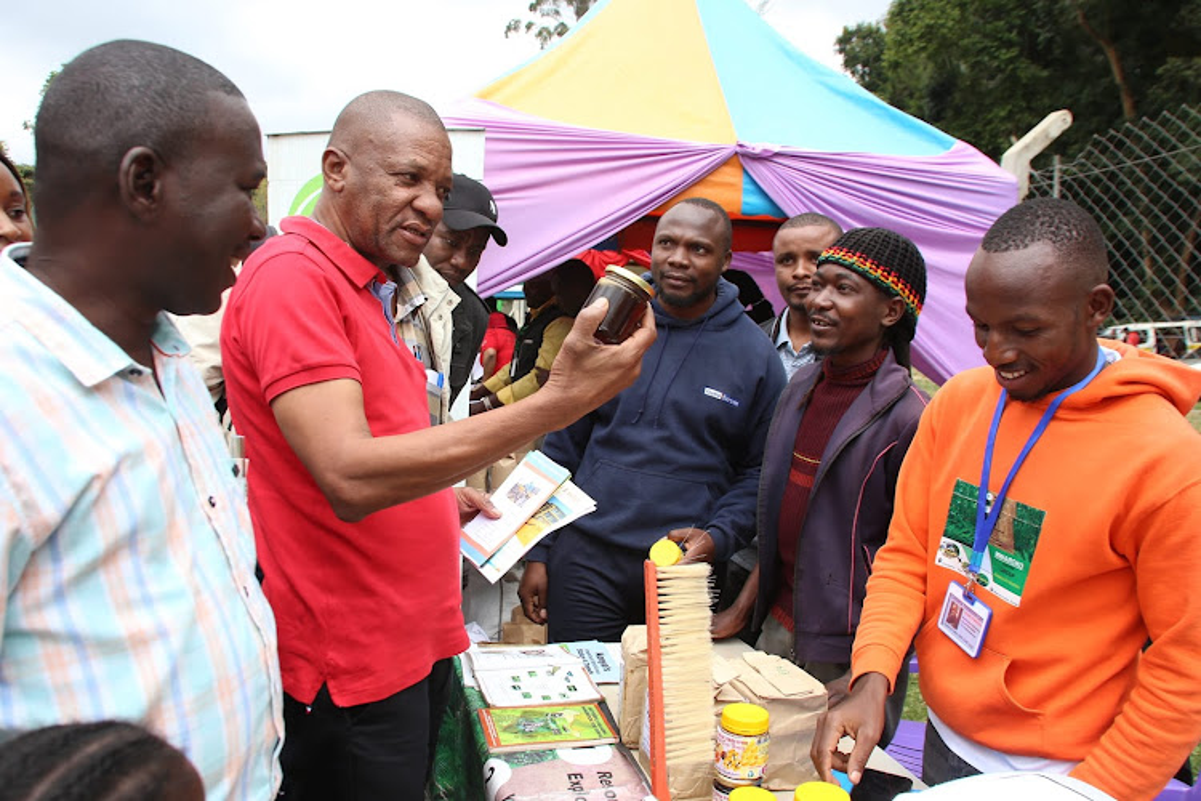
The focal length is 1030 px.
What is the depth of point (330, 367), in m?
1.344
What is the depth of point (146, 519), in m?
1.051
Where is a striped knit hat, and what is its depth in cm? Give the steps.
Pixel: (883, 265)
Edge pixels: (843, 234), (924, 297)
Size in the image = √((924 - 843)² + (297 - 234)²) = 103 px
Physical size ≈ 21.5 cm
Depth = focal length · physical size / size in the image = 1030 · 21.5 / 103 = 215.0 cm
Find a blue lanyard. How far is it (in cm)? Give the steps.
Pixel: (1000, 499)
Edge pixels: (968, 574), (1097, 348)
Size in the image = √((1097 - 968)² + (574 - 348)²) = 260 px
Physical size ≈ 39.2 cm
Depth = focal length · physical size / size in the image = 1030 · 39.2 / 260 = 155.3 cm
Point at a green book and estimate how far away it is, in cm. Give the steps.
Pixel: (545, 728)
Edge pixels: (482, 728), (612, 726)
Size in the image = √((612 - 482)² + (728 - 726)²) = 130 px
Physical size ≈ 21.8 cm
Depth = focal length · physical size / size in the image = 1030 · 21.8 / 130 = 172.7 cm
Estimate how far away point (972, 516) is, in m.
1.572
